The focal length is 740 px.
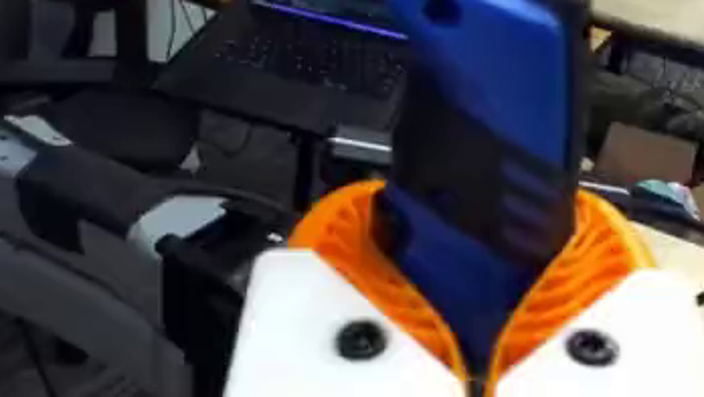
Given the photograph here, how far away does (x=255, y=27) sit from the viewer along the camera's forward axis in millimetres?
1126

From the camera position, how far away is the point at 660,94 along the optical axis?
2565mm

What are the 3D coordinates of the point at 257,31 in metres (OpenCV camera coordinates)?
(-0.138, -0.250, 1.119)

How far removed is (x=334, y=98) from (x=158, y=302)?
64.5 cm

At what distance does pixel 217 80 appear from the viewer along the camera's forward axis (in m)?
1.053

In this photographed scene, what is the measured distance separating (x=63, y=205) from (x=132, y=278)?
58 mm

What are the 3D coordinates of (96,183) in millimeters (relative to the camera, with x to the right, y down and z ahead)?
(-139, -10, 432)

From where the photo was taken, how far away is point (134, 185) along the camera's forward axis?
0.432m

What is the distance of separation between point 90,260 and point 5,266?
0.072m

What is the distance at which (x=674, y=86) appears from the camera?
3148 millimetres

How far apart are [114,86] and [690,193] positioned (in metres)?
1.022

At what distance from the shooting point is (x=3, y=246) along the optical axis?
475 millimetres

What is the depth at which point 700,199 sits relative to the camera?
1022 mm

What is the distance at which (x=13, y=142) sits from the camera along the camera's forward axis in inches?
18.19

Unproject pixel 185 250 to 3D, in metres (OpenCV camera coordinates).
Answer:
(-0.081, 0.025, 0.386)

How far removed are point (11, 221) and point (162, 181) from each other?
92 mm

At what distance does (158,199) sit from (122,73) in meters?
1.099

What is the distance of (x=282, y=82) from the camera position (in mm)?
1043
